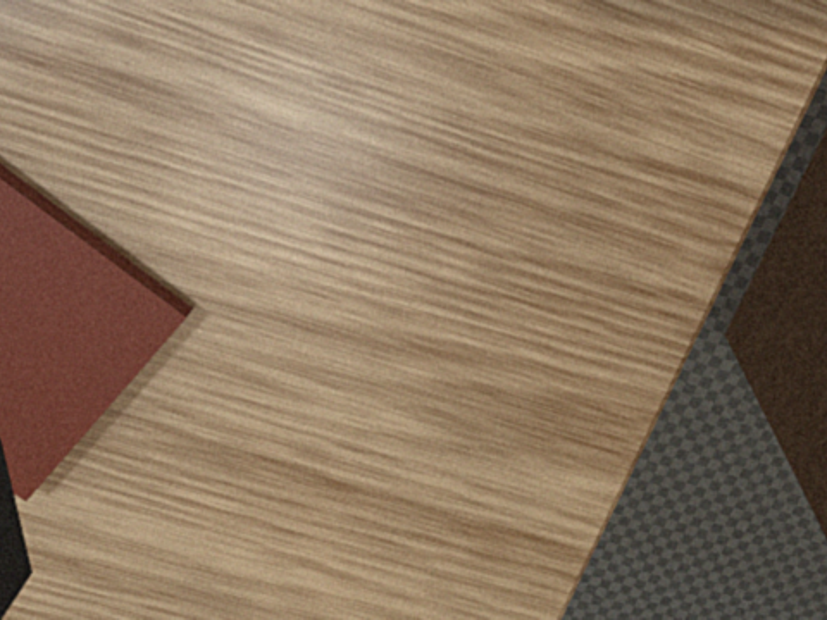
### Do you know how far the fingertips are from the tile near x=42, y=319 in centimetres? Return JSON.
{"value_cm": 19.3}

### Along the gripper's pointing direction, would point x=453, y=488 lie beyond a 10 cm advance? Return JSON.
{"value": true}

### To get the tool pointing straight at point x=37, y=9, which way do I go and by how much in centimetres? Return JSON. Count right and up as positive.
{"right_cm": -10.5, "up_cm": 2.9}

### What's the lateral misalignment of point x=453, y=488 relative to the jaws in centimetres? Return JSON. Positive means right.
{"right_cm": -1.1}

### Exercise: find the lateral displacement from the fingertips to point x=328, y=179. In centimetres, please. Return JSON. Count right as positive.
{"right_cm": -4.0}

